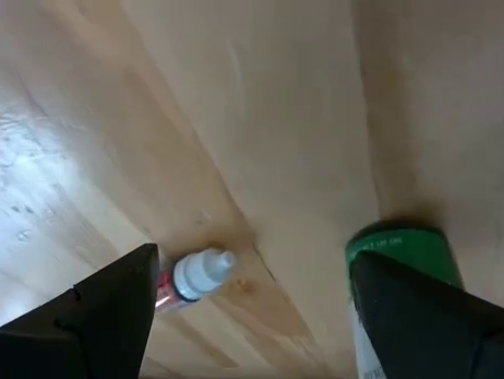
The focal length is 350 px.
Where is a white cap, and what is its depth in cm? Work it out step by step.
Pixel: (203, 271)
Opposite edges: (195, 254), (214, 290)
Size in pixels = √((214 - 195)² + (290 - 254)²) = 41 px
Actual size ≈ 1.6 cm
Distance from the camera = focal length · actual size / size in pixels = 350 · 1.6 / 41 = 13.7 cm
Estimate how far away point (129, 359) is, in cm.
8.3
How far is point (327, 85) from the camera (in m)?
0.081
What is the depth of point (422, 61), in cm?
7.4
